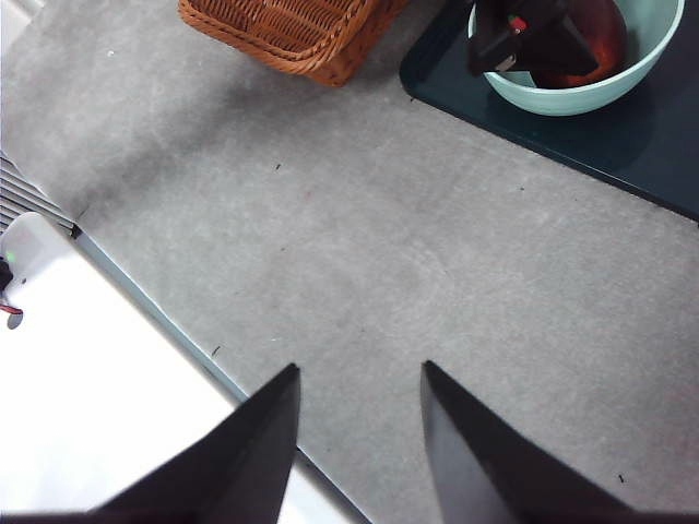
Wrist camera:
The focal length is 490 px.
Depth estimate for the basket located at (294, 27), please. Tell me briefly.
The basket located at (294, 27) sits 17.8 inches from the camera.

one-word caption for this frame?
Tabletop

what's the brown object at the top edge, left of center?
It's a woven wicker basket.

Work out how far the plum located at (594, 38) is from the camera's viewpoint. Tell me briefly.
In camera coordinates, the plum located at (594, 38) has a depth of 11.5 inches.

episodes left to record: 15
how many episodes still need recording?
15 episodes

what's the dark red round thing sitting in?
the pale teal bowl

